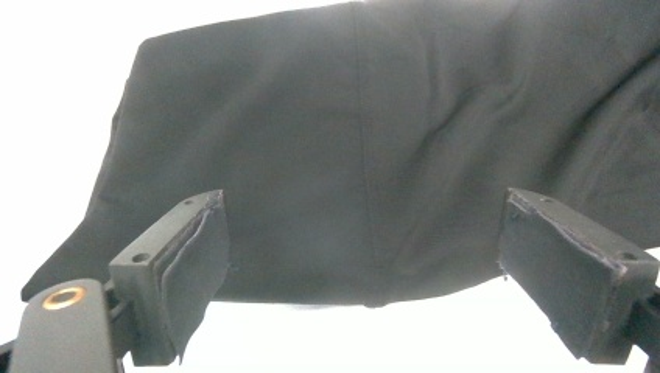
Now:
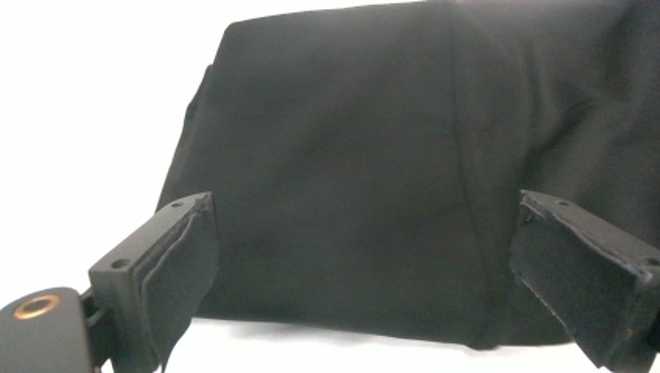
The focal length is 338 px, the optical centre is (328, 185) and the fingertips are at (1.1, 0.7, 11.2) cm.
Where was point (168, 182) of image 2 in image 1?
[98, 184]
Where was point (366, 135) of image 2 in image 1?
[277, 131]
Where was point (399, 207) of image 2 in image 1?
[304, 192]
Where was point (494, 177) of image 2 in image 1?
[391, 159]
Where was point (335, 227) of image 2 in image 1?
[247, 214]
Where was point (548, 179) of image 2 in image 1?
[441, 157]
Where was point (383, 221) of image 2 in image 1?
[290, 205]
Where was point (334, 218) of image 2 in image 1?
[247, 206]
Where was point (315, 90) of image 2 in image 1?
[229, 94]
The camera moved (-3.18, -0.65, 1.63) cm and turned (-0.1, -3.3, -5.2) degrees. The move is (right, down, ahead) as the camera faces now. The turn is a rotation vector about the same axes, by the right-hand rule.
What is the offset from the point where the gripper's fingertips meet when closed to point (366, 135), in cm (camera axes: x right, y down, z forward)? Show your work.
Same point in image 1: (277, 131)
Lens distortion: small
With the camera's turn undone = (277, 131) rotated by (0.1, 3.3, 5.2) degrees = (302, 127)
Disparity in x = 302 - 366 = -64 px
Pixels from centre = 302 - 328 = -26 px
Depth = (focal length · move right - pixels from centre · move ahead) / disparity = (338 · (-3.18) - (-26) · 1.63) / (-64) = (-1074.84 - (-42.38)) / (-64) = -1032.46 / (-64) = 16.1 cm
Right of the camera = (x - centre x) · depth / focal length = (366 - 328) · 16.1 / 338 = 1.8 cm
Down from the camera = (y - centre y) · depth / focal length = (135 - 185) · 16.1 / 338 = -2.4 cm
Offset = (right, down, depth) - fingertips = (1.8, -2.4, 16.1) - (1.1, 0.7, 11.2) = (0.7, -3.1, 4.9) cm
Between the fingers? no
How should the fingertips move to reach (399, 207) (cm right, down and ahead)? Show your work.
Same point in image 1: (304, 192)
Lens distortion: small
With the camera's turn undone = (304, 192) rotated by (0.1, 3.3, 5.2) degrees = (323, 190)
Disparity in x = 323 - 399 = -76 px
Pixels from centre = 323 - 328 = -5 px
Depth = (focal length · move right - pixels from centre · move ahead) / disparity = (338 · (-3.18) - (-5) · 1.63) / (-76) = (-1074.84 - (-8.15)) / (-76) = -1066.69 / (-76) = 14.0 cm
Right of the camera = (x - centre x) · depth / focal length = (399 - 328) · 14.0 / 338 = 2.9 cm
Down from the camera = (y - centre y) · depth / focal length = (207 - 185) · 14.0 / 338 = 0.9 cm
Offset = (right, down, depth) - fingertips = (2.9, 0.9, 14.0) - (1.1, 0.7, 11.2) = (1.8, 0.2, 2.8) cm
Between the fingers? no
